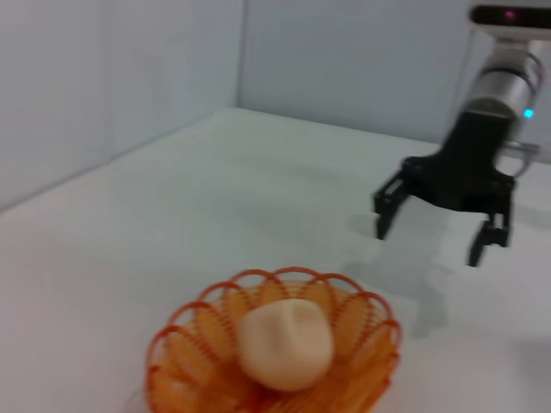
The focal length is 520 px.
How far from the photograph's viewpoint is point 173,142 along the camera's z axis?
0.783 m

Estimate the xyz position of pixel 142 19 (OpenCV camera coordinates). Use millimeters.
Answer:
(-160, -239, 667)

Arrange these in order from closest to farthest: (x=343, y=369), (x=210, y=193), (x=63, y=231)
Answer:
1. (x=343, y=369)
2. (x=63, y=231)
3. (x=210, y=193)

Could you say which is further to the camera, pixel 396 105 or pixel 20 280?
pixel 396 105

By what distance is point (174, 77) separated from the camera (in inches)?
30.54

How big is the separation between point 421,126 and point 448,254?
40.8 cm

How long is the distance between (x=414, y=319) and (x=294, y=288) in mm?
122

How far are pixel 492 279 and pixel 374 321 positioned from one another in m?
0.202

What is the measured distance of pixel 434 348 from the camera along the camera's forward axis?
409 mm

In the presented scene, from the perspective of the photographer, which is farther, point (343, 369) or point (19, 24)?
point (19, 24)

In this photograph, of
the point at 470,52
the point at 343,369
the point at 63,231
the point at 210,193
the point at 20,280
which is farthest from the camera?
the point at 470,52

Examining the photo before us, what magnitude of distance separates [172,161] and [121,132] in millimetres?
74

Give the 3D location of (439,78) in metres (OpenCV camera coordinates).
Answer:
(0.278, -0.214, 0.866)

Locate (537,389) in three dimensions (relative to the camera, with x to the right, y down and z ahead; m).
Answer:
(0.192, 0.130, 0.379)

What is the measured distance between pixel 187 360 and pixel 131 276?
148 millimetres

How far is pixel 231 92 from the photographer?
3.196 feet

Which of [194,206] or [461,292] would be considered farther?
[194,206]

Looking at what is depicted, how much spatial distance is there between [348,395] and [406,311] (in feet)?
0.443

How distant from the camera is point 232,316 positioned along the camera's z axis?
356 millimetres

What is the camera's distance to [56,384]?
336 millimetres

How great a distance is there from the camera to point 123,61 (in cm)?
65.3

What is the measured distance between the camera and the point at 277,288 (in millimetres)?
381

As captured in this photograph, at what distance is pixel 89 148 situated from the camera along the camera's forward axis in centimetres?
63.7
